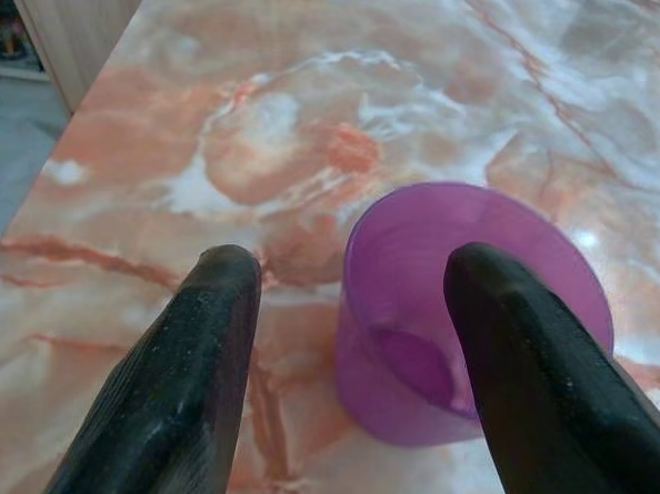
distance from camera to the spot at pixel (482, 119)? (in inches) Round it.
Around 12 in.

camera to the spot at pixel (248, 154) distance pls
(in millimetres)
Around 257 mm.

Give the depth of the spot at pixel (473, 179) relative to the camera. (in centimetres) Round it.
Around 27 cm.

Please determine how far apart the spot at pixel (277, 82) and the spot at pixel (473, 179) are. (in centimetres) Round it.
Around 14 cm.

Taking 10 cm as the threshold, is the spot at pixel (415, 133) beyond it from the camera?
Yes.

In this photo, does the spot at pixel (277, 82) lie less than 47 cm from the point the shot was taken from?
Yes.

